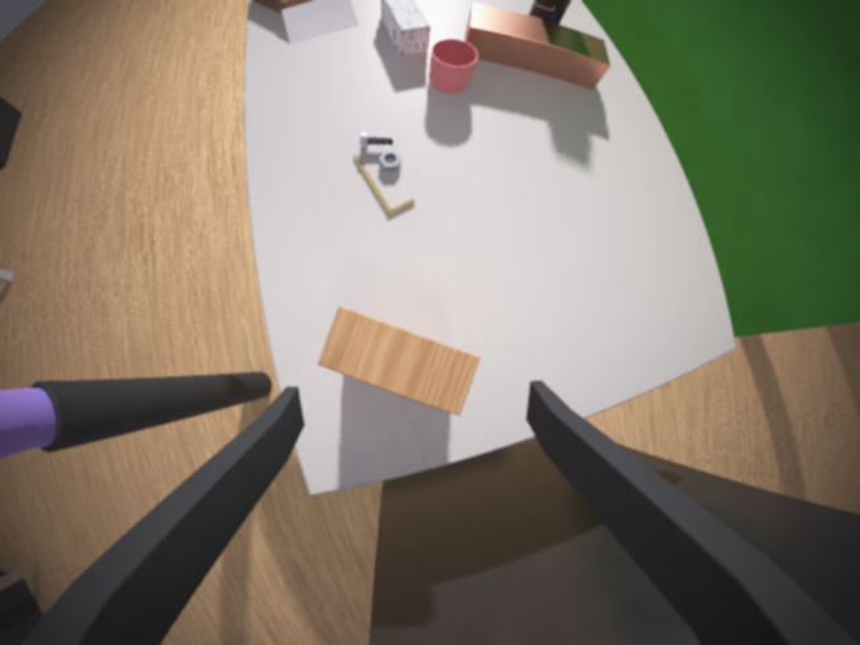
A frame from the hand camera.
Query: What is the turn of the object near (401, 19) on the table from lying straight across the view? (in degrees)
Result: 71
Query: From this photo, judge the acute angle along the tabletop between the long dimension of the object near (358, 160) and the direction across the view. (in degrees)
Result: 60
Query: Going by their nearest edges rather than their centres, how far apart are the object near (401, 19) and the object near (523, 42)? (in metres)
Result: 0.042
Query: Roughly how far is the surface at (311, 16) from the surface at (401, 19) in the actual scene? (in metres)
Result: 0.136
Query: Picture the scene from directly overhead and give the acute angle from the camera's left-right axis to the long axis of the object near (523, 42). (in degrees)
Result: 6
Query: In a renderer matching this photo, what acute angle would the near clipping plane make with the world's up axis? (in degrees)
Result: 82
